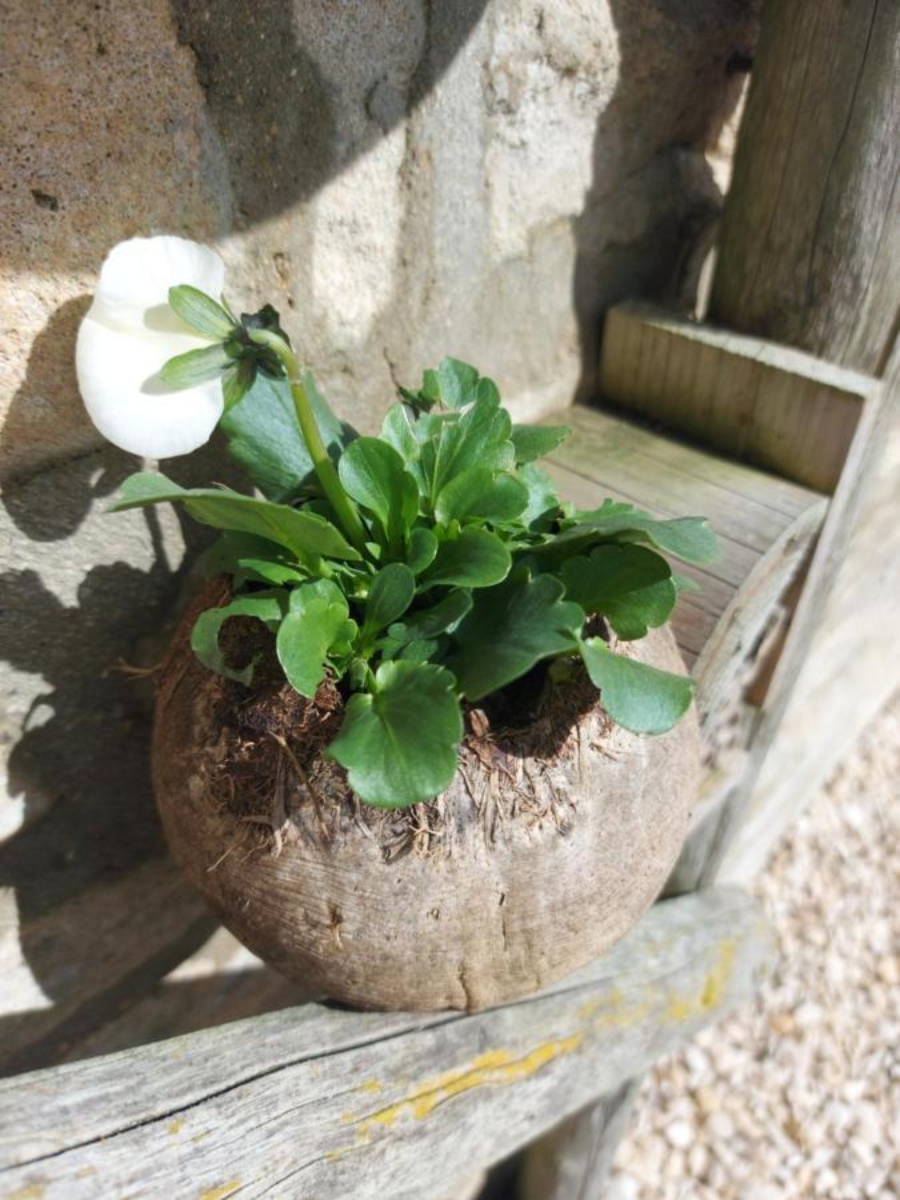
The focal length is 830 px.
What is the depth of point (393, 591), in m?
0.235
